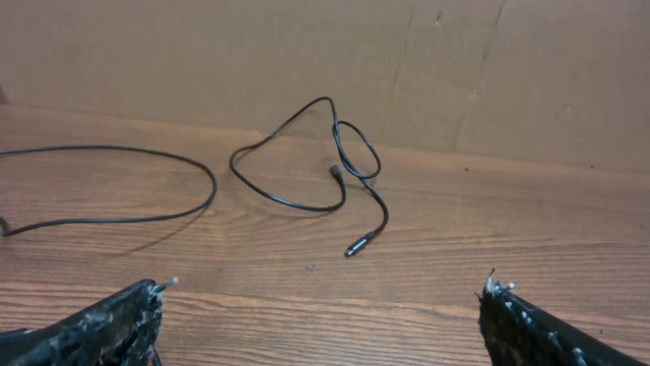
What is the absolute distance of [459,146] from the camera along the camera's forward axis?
64.8 cm

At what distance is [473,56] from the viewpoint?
56.5 cm

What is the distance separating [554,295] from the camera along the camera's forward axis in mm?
345

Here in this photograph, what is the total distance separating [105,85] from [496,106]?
698 millimetres

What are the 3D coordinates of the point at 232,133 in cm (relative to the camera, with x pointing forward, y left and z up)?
(58.4, 16.6, 8.8)

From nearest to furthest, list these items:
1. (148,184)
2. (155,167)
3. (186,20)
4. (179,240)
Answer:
(179,240) → (148,184) → (155,167) → (186,20)

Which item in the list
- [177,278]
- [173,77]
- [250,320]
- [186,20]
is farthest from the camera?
[173,77]

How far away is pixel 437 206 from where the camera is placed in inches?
18.32

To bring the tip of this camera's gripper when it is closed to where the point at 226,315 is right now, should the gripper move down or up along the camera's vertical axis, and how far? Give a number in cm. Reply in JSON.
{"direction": "down", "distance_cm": 7.6}

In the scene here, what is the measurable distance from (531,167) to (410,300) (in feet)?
1.53

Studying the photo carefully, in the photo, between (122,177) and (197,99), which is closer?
(122,177)

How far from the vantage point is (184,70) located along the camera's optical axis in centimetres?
55.6

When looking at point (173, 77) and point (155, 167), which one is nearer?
point (155, 167)

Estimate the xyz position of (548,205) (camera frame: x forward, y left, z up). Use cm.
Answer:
(50.8, -34.6, -3.5)

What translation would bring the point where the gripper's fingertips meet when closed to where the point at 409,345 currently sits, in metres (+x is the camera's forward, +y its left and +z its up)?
(0.178, -0.071, -0.101)

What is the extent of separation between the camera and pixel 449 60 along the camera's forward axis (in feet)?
1.86

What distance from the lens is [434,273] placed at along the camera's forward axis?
350 mm

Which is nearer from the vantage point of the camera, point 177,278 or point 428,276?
point 177,278

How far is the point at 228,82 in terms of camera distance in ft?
1.87

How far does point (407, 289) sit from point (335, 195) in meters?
0.17

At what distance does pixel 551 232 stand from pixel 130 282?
50.8cm

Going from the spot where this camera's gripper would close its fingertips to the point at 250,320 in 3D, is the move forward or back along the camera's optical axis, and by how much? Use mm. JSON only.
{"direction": "forward", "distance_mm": 178}

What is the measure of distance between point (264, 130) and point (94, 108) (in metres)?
0.30

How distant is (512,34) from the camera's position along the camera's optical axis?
0.55m

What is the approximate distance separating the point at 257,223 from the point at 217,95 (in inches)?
11.89

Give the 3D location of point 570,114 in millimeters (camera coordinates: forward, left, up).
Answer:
(624, -466, 132)

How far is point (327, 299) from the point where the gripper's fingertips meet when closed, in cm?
21.9
